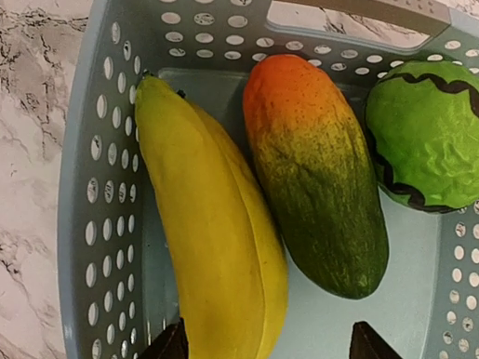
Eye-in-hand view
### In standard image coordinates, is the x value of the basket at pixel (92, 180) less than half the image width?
yes

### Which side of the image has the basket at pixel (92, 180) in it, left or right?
left

